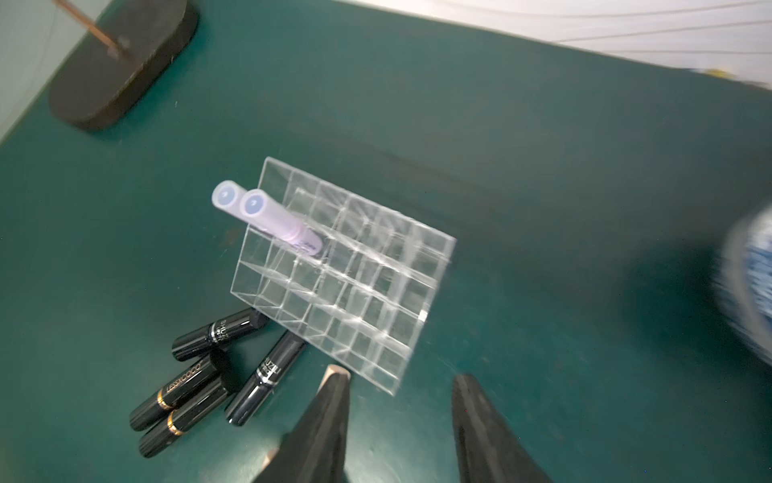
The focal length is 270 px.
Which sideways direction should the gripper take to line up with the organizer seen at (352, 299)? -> left
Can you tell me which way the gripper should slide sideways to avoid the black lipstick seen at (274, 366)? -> right
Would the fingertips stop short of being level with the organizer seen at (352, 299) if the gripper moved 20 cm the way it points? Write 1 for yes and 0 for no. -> 0
